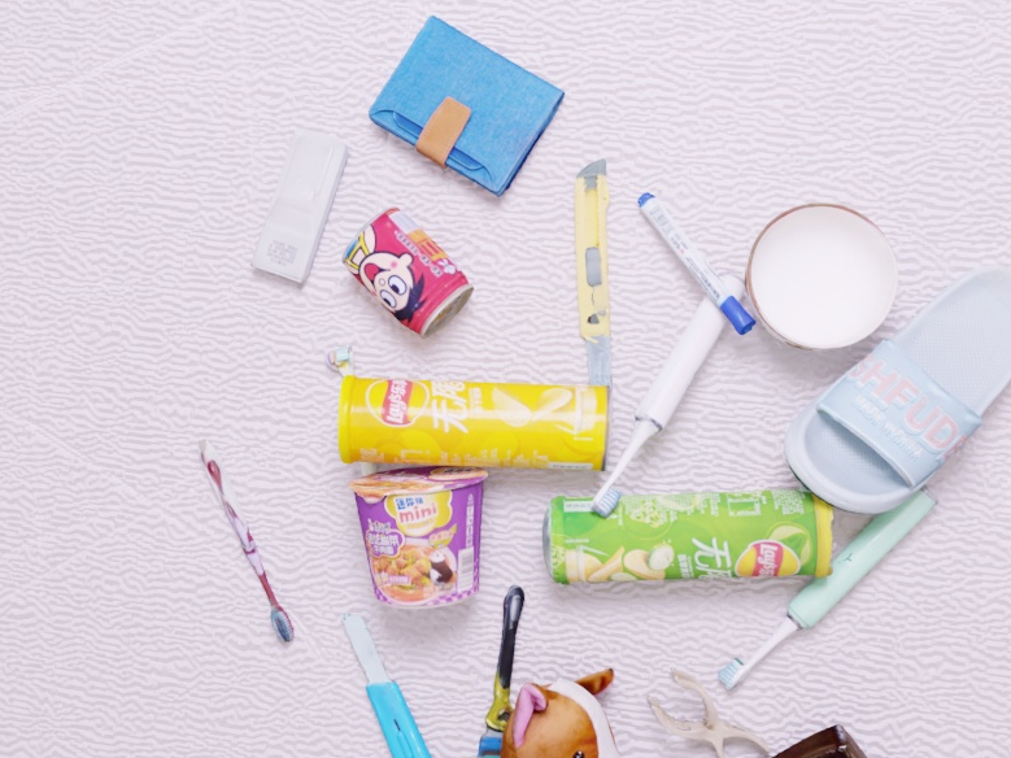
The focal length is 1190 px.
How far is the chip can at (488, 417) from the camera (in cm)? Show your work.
Edges: (337, 419), (608, 427)
True size parallel to the image plane ≈ 21.5 cm
Apparent size = √((608 − 337)² + (427 − 419)²) = 271 px
Distance = focal length × true size ÷ apparent size = 1190 × 21.5 ÷ 271 = 94.4 cm
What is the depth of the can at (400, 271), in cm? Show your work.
Edges: (363, 227), (451, 315)
True size parallel to the image plane ≈ 10.1 cm
Apparent size = √((451 − 363)² + (315 − 227)²) = 124 px
Distance = focal length × true size ÷ apparent size = 1190 × 10.1 ÷ 124 = 96.9 cm
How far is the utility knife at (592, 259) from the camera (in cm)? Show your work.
Edges: (589, 163), (595, 386)
True size parallel to the image plane ≈ 18.3 cm
Apparent size = √((595 − 589)² + (386 − 163)²) = 223 px
Distance = focal length × true size ÷ apparent size = 1190 × 18.3 ÷ 223 = 97.7 cm
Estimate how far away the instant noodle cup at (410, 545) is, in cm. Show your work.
Edges: (418, 468), (418, 608)
True size parallel to the image plane ≈ 11.2 cm
Apparent size = 608 − 468 = 140 px
Distance = focal length × true size ÷ apparent size = 1190 × 11.2 ÷ 140 = 95.2 cm
